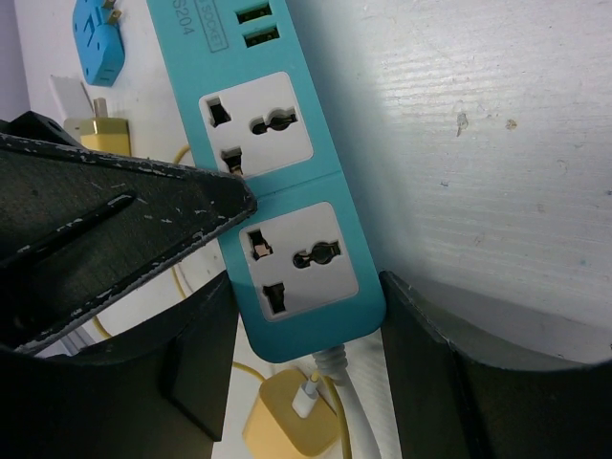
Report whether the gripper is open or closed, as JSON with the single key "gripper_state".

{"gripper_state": "open"}

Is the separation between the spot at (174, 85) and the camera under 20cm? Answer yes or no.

Yes

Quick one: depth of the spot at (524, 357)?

About 6.7cm

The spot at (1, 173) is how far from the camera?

About 10.3cm

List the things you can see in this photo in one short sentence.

I can see a teal power strip with a pale cord, black gripper parts, a blue plug adapter, yellow blocks that look like chargers, and yellow cables on a pale surface.

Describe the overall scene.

This is a close-up view past black gripper parts onto a pale, slightly marked surface. A long teal item with sockets reaches down from the top, ending between two dark fingers. Blue and yellow electrical items and thin yellow cables lie around the left side and bottom.

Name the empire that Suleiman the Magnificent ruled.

The Ottoman Empire

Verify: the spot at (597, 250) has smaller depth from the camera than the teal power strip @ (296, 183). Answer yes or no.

Yes

